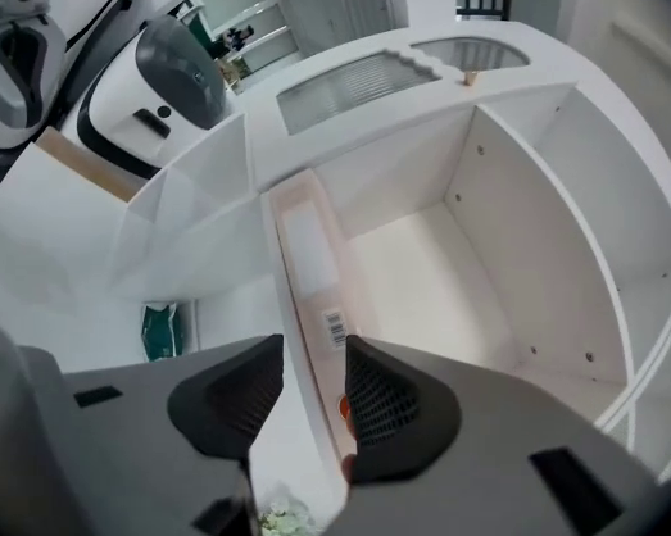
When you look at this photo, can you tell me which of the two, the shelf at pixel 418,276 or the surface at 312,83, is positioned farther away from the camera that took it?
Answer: the shelf at pixel 418,276
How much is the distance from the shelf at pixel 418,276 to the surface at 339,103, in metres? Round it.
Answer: 0.32 metres
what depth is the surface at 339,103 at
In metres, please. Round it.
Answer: 0.21 metres
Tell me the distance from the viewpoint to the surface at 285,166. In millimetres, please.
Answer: 188 millimetres
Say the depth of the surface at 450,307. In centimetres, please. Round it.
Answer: 34 centimetres
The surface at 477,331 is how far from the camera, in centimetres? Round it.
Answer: 31 centimetres
